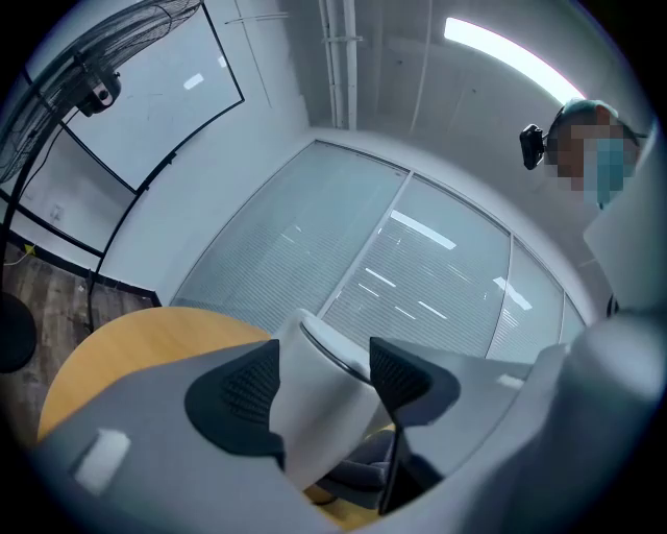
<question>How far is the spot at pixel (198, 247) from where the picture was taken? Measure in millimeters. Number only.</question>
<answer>1111</answer>
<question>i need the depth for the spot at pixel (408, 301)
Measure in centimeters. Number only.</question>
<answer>90.1</answer>
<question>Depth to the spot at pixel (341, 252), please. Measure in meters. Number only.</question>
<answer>1.043</answer>
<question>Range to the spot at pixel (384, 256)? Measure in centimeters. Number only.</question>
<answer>101.2</answer>
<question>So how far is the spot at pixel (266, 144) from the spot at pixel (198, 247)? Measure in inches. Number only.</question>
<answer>45.8</answer>
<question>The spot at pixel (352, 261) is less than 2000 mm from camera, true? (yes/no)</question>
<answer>yes</answer>
